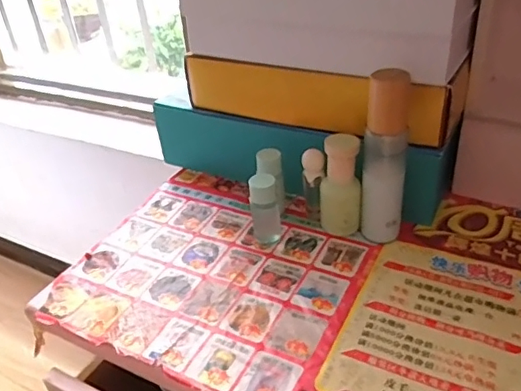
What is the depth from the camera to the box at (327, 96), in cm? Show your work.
Opposite edges: (190, 99), (465, 103)
True size across the line of sight ≈ 31.8 cm
Apparent size = √((465 - 190)² + (103 - 99)²) = 275 px
Focal length ≈ 530 px
Distance = focal length × true size / apparent size = 530 × 31.8 / 275 = 61.3 cm
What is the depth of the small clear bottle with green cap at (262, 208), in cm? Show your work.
Opposite edges: (257, 173), (268, 244)
True size across the line of sight ≈ 7.5 cm
Apparent size = √((268 - 257)² + (244 - 173)²) = 72 px
Distance = focal length × true size / apparent size = 530 × 7.5 / 72 = 55.2 cm
